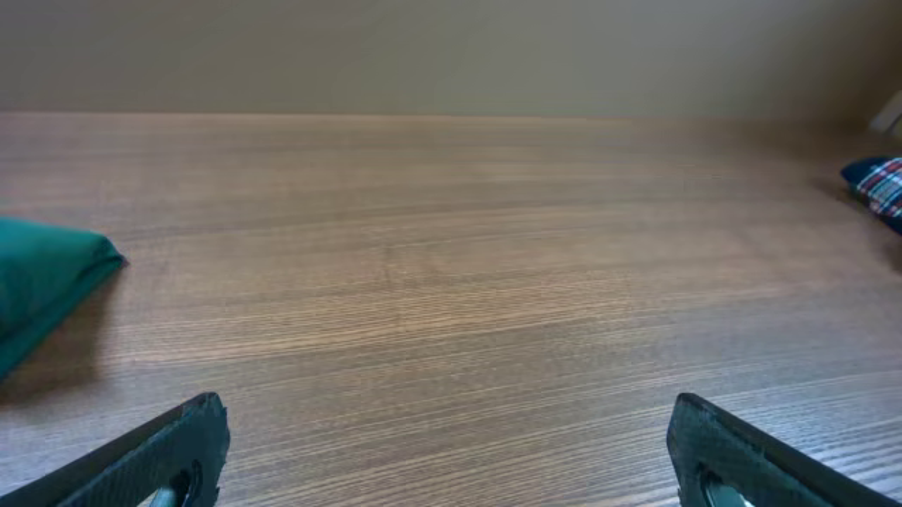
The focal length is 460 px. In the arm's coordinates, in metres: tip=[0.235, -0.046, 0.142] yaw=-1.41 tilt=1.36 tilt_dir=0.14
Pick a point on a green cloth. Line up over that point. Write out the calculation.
Green cloth: pixel (58, 261)
Where the gripper would land: below the picture
Error right in the picture ≈ -0.236 m
Error up in the picture ≈ 0.166 m
Picture right, in the arm's axes = (cos(yaw), sin(yaw)) = (cos(-1.41), sin(-1.41)) = (0.160, -0.987)
Picture up, in the arm's axes = (-sin(yaw), cos(yaw)) = (0.987, 0.160)
Move = error right × picture right + error up × picture up = -0.236 × (0.160, -0.987) + 0.166 × (0.987, 0.160) = (0.126, 0.259) m
Goal = tip + move = (0.235, -0.046) + (0.126, 0.259) = (0.361, 0.213) m
Length of the move = √(0.126² + 0.259²) = 0.288 m
Lined up before the move (within 0.02 m)? 0.288 ≥ 0.02, so no
